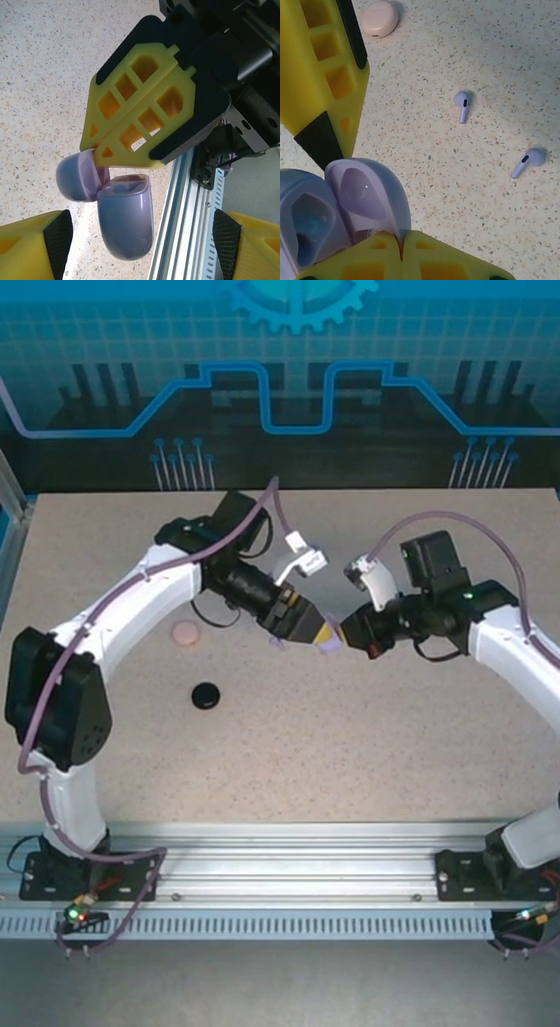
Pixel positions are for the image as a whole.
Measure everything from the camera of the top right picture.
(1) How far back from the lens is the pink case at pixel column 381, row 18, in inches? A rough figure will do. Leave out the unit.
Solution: 13
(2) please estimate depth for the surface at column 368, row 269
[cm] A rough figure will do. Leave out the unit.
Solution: 7
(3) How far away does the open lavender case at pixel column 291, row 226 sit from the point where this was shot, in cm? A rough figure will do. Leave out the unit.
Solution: 8
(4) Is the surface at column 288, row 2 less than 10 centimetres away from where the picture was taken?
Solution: Yes
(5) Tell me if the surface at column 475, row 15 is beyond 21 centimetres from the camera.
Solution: Yes
